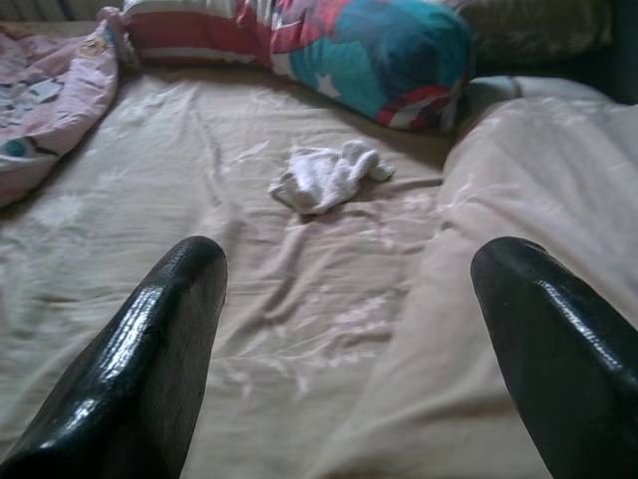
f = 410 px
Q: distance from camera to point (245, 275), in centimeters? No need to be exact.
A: The depth is 52 centimeters.
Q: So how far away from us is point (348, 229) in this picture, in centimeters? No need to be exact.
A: Depth: 58 centimeters.
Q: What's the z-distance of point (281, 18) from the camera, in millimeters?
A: It's roughly 790 millimeters from the lens.
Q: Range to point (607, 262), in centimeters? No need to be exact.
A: I'd estimate 35 centimeters.
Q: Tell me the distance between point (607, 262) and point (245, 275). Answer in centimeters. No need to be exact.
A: 38 centimeters or so.
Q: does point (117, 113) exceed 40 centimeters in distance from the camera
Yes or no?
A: yes
